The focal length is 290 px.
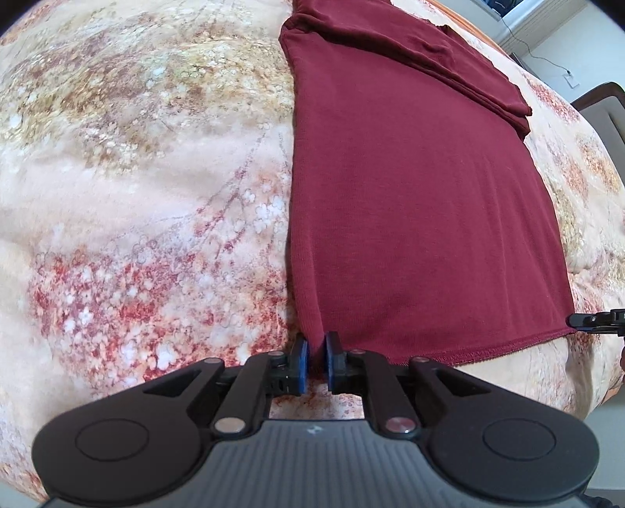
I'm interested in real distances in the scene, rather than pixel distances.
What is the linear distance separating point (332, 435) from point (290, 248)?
0.135 meters

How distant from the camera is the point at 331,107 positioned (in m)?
0.221

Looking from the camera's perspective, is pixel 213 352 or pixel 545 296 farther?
pixel 545 296

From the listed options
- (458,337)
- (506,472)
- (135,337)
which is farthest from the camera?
(458,337)

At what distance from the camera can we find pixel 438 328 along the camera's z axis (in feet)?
0.636

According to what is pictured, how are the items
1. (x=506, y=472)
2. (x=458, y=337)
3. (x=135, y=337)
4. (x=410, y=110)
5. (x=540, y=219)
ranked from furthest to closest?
1. (x=540, y=219)
2. (x=410, y=110)
3. (x=458, y=337)
4. (x=135, y=337)
5. (x=506, y=472)

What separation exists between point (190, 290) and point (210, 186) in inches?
2.64

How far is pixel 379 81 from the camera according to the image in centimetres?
25.5

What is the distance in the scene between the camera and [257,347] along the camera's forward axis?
0.165 metres

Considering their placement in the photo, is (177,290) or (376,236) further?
(376,236)

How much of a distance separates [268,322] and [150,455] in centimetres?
12.5

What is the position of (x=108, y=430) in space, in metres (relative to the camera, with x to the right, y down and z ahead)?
(-0.050, 0.038, 0.048)

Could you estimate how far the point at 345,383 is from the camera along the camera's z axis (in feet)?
0.328

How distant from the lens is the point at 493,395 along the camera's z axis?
65 mm

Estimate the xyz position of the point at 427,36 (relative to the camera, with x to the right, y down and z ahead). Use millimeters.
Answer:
(177, -373, 323)

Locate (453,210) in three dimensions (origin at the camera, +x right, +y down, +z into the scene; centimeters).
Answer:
(12.3, -5.4, 23.6)

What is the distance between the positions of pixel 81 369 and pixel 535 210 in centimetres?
49.8

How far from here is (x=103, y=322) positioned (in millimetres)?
133

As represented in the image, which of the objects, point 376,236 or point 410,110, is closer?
point 376,236

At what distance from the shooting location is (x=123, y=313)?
0.139m

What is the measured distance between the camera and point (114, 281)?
0.457 ft

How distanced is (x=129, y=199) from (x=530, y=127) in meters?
0.683

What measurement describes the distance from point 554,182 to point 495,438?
57.9 cm
